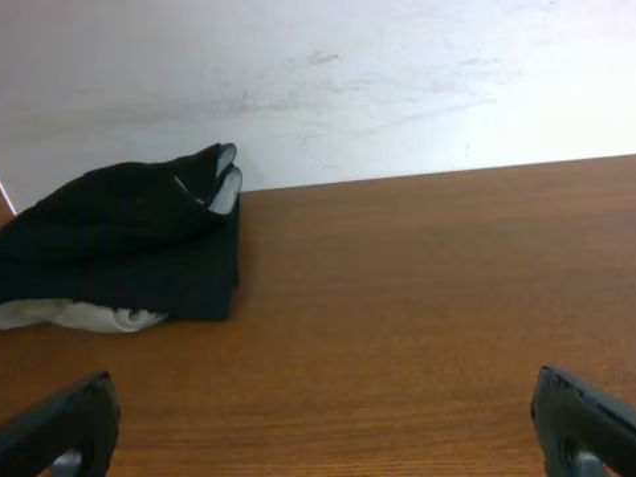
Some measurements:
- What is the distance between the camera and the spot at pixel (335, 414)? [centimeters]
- Close to 28.9 cm.
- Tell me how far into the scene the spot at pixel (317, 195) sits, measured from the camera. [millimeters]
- The spot at pixel (317, 195) sits about 597 mm away.
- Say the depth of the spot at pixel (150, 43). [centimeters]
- Looks like 55.2 cm.
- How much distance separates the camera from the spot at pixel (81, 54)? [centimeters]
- The camera is 56.4 cm from the spot at pixel (81, 54).
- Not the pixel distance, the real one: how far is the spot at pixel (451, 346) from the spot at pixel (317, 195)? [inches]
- I get 12.7 in.
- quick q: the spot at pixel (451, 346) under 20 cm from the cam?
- no
